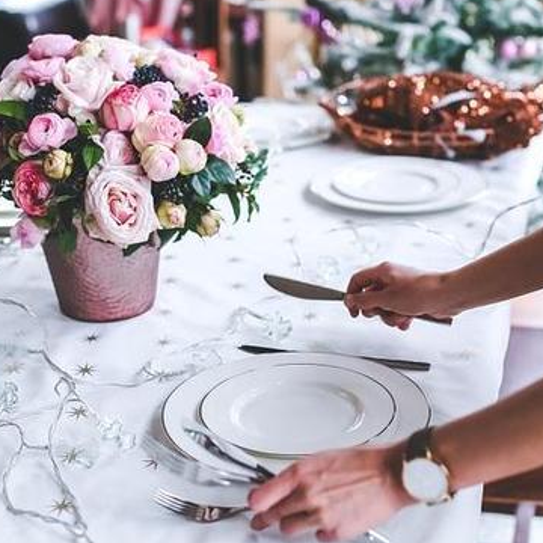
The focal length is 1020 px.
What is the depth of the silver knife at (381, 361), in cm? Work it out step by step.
Edges: (238, 346), (431, 368)
Physical span parallel to the image plane ≈ 19.1 cm
Apparent span = √((431 − 238)² + (368 − 346)²) = 194 px
Distance = focal length × physical span / apparent span = 1020 × 19.1 / 194 = 100.4 cm
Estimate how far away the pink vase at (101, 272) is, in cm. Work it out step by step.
Edges: (43, 255), (161, 255)
Physical span parallel to the image plane ≈ 12.7 cm
Apparent span = 161 − 43 = 118 px
Distance = focal length × physical span / apparent span = 1020 × 12.7 / 118 = 109.8 cm
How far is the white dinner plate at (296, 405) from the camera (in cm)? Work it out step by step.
Edges: (166, 439), (409, 376)
Physical span parallel to the image plane ≈ 22.8 cm
Apparent span = √((409 − 166)² + (439 − 376)²) = 251 px
Distance = focal length × physical span / apparent span = 1020 × 22.8 / 251 = 92.7 cm
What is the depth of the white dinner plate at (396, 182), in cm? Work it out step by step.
Edges: (307, 185), (486, 185)
Physical span parallel to the image plane ≈ 25.5 cm
Apparent span = 486 − 307 = 179 px
Distance = focal length × physical span / apparent span = 1020 × 25.5 / 179 = 145.3 cm
